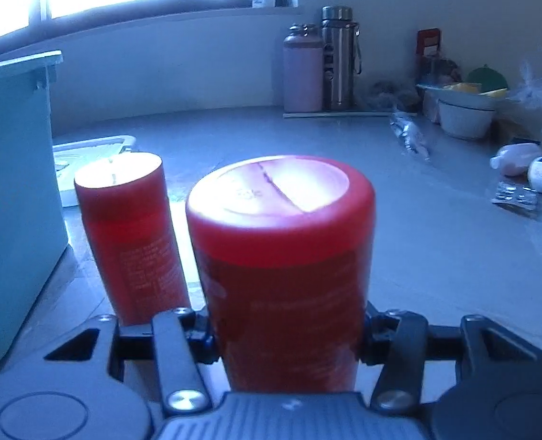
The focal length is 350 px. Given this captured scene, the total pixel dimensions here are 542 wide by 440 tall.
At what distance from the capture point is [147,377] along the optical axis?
0.162 meters

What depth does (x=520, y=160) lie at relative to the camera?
39.4 cm

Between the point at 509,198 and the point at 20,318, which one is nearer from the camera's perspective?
the point at 20,318

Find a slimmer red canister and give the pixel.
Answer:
[129, 235]

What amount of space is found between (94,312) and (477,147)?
579mm

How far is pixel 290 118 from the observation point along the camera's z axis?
701mm

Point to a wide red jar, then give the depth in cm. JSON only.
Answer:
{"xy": [284, 269], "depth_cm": 6.6}

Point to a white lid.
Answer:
(91,158)

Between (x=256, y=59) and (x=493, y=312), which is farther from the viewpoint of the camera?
(x=256, y=59)

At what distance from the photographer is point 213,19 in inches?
28.46

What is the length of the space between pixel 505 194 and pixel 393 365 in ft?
1.240

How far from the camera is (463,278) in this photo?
244mm

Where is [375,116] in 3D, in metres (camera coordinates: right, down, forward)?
(0.215, -0.213, 0.694)

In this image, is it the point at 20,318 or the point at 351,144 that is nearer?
the point at 20,318

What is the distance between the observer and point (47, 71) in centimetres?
21.6

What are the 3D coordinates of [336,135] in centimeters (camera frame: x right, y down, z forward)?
(10.8, -14.1, 57.9)

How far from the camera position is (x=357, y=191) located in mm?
72

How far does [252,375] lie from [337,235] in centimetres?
4.5

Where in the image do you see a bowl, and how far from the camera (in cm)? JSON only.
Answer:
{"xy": [465, 116], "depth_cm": 53.2}

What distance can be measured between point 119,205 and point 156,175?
2.3cm

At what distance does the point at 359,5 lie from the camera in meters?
0.699
